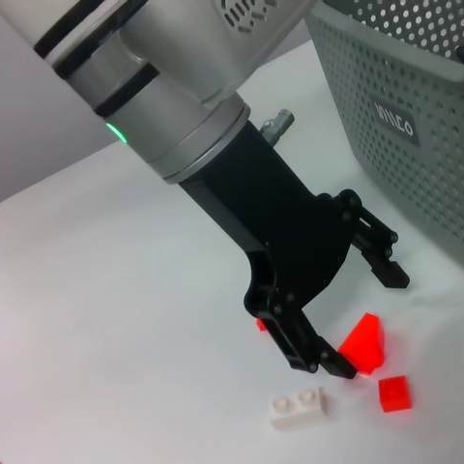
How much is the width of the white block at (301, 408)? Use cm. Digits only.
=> 1.7
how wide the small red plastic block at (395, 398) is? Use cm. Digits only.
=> 1.6
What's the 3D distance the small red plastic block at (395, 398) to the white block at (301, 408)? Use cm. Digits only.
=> 5.6
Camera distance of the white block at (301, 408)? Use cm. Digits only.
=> 33.6
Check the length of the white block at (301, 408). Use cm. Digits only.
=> 3.2
